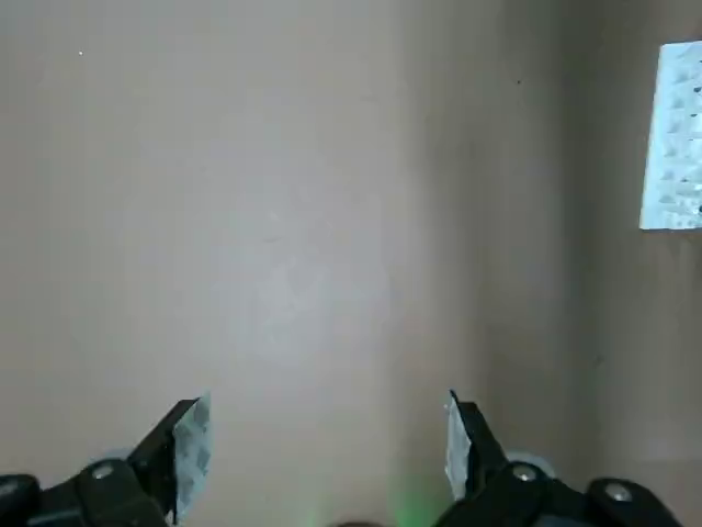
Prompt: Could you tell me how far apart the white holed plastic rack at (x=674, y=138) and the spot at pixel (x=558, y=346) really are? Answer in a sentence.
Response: A straight line from the white holed plastic rack at (x=674, y=138) to the spot at pixel (x=558, y=346) would be 29.8 centimeters long.

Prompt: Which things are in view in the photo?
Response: Two gripper fingers and a white, dimpled rectangular object

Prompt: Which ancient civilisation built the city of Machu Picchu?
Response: The Inca civilisation

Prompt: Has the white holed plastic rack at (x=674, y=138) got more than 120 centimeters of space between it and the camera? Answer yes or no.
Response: no

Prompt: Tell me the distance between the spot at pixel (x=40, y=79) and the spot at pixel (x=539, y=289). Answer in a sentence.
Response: The direct distance between the spot at pixel (x=40, y=79) and the spot at pixel (x=539, y=289) works out to 70.1 centimeters.

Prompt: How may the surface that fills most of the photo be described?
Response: It is a plain, smooth, slightly shiny surface with soft shadows across it.

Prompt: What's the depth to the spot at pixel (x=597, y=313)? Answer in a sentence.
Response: The picture puts the spot at pixel (x=597, y=313) at a depth of 58.1 centimeters.

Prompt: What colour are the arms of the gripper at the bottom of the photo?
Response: The arms of the gripper are black.

